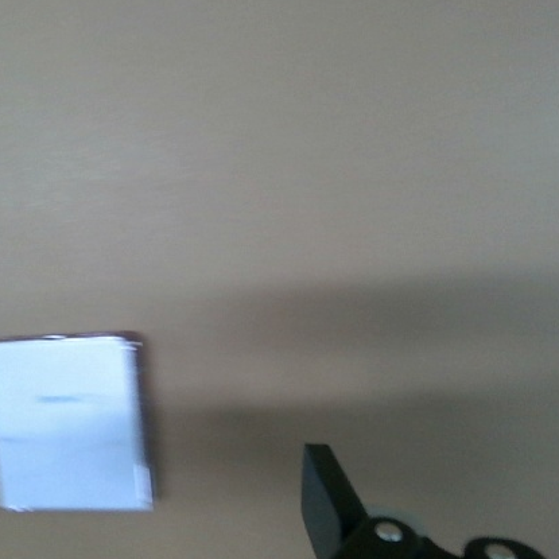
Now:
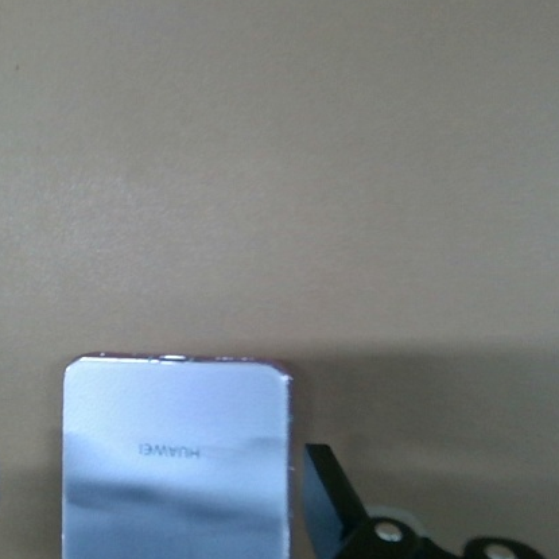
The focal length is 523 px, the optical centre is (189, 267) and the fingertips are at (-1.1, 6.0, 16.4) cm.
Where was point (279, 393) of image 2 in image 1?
[125, 356]
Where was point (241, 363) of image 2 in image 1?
[99, 337]
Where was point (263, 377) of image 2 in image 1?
[114, 346]
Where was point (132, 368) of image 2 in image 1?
[26, 347]
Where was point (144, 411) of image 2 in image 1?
[37, 376]
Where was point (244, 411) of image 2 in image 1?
[104, 369]
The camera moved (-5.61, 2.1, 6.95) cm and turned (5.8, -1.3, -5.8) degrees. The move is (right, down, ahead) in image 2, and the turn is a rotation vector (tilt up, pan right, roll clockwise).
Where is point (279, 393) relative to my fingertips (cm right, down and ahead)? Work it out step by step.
In image 1: (125, 356)
Lens distortion: small
Without the rotation = (125, 356) rotated by (-5.8, 1.3, 5.8) degrees = (124, 405)
Shift in x = 124 - 279 = -155 px
Pixels from centre = 124 - 189 = -65 px
Depth = (focal length * move right - pixels from centre * move ahead) / shift = (523 * (-5.61) - (-65) * 6.95) / (-155) = (-2934.03 - (-451.75)) / (-155) = -2482.28 / (-155) = 16.0 cm
Right of the camera = (x - centre x) * depth / focal length = (279 - 189) * 16.0 / 523 = 2.8 cm
Down from the camera = (y - centre y) * depth / focal length = (393 - 267) * 16.0 / 523 = 3.9 cm
From the fingertips = (right, down, depth) - fingertips = (2.8, 3.9, 16.0) - (-1.1, 6.0, 16.4) = (3.9, -2.1, -0.4) cm
Would the fingertips close on that exact spot? no
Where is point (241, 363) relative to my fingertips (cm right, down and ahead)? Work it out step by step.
In image 1: (99, 337)
Lens distortion: small
Without the rotation = (99, 337) rotated by (-5.8, 1.3, 5.8) degrees = (100, 382)
Shift in x = 100 - 241 = -141 px
Pixels from centre = 100 - 189 = -89 px
Depth = (focal length * move right - pixels from centre * move ahead) / shift = (523 * (-5.61) - (-89) * 6.95) / (-141) = (-2934.03 - (-618.55)) / (-141) = -2315.48 / (-141) = 16.4 cm
Right of the camera = (x - centre x) * depth / focal length = (241 - 189) * 16.4 / 523 = 1.6 cm
Down from the camera = (y - centre y) * depth / focal length = (363 - 267) * 16.4 / 523 = 3.0 cm
From the fingertips = (right, down, depth) - fingertips = (1.6, 3.0, 16.4) - (-1.1, 6.0, 16.4) = (2.7, -3.0, 0.0) cm
Would the fingertips close on that exact spot? no
